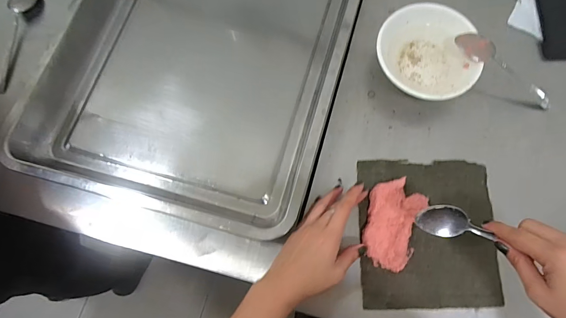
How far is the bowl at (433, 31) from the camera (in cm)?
48.7
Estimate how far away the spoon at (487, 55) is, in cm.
48.5
